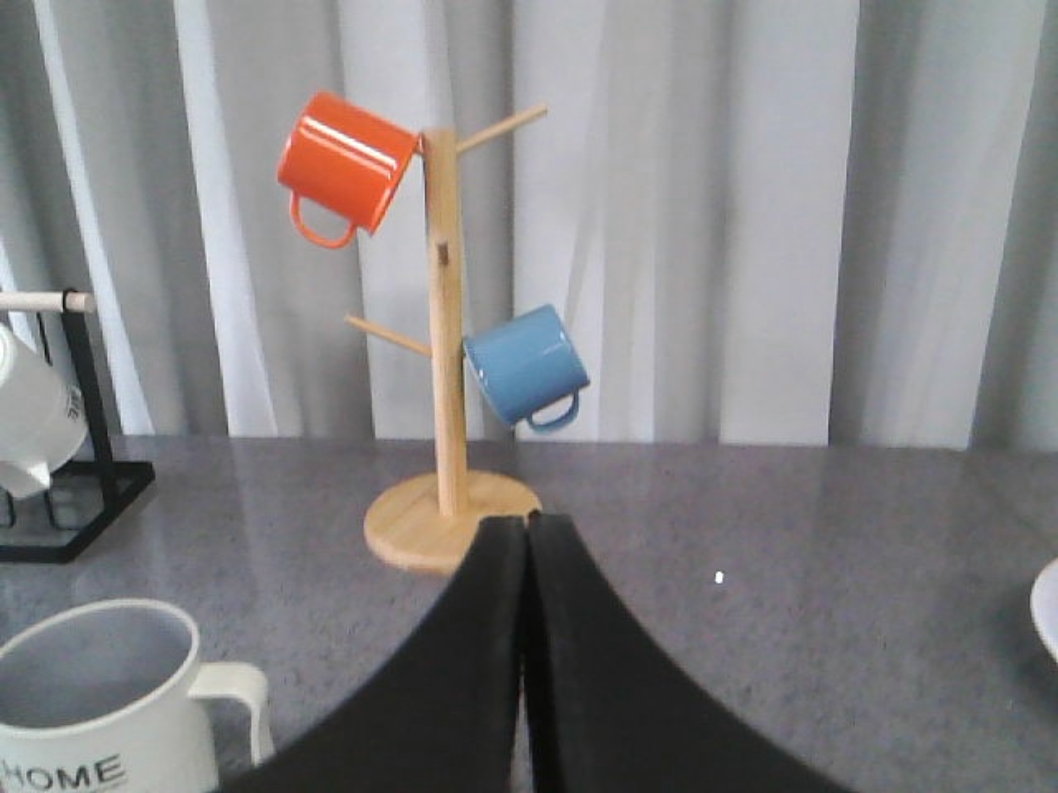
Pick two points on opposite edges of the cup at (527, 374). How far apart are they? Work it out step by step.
Real size: about 6.7 cm
Opposite edges: (485, 395), (576, 351)
Size in pixels = sqrt((576 - 485)^2 + (395 - 351)^2) = 101 px
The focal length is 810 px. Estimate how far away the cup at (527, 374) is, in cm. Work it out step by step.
Depth = focal length * real size / size in pixels = 810 * 6.7 / 101 = 53.7 cm
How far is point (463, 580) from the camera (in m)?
0.09
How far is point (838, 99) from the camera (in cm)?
61.0
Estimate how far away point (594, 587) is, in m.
0.09
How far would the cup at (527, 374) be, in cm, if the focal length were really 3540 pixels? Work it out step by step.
Depth = focal length * real size / size in pixels = 3540 * 6.7 / 101 = 234.8 cm
